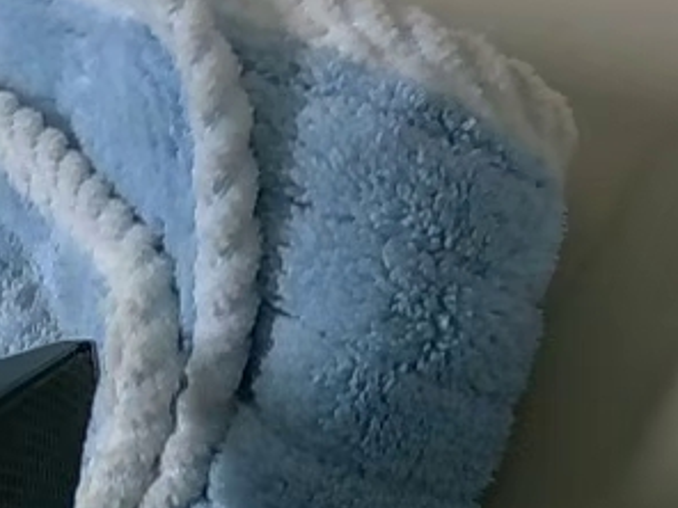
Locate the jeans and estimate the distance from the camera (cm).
No jeans in view, so I can't say.
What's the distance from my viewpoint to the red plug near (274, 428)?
I can't see the red plug here.
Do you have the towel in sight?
yes
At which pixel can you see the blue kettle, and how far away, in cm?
There isn't a blue kettle in this view.
